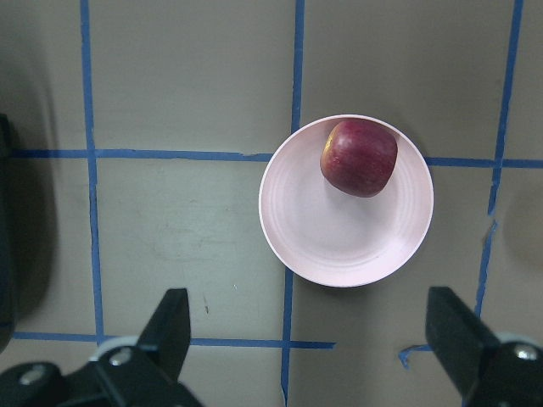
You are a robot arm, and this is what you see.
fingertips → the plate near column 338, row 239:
32 cm
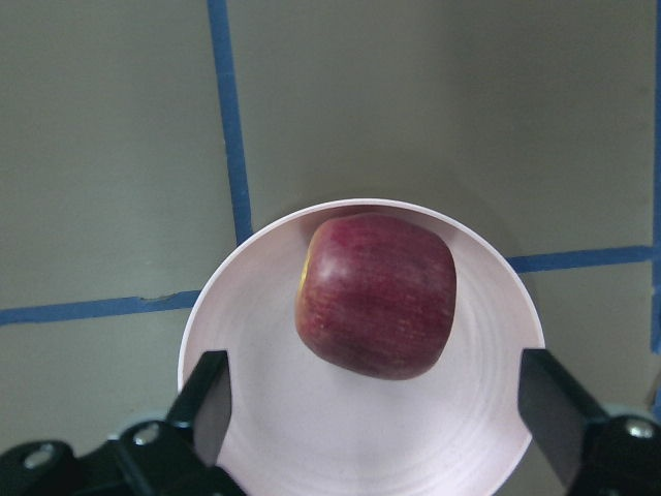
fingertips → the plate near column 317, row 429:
15 cm
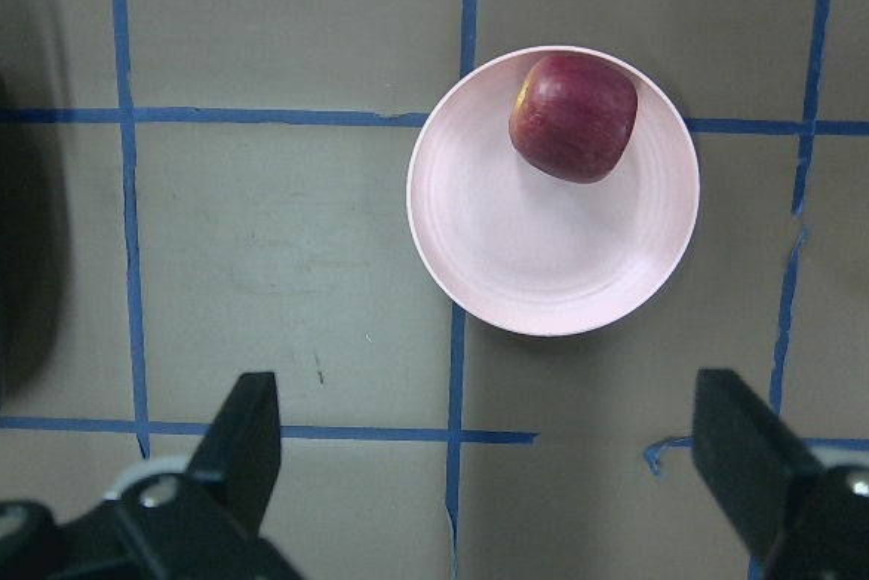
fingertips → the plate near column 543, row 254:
34 cm
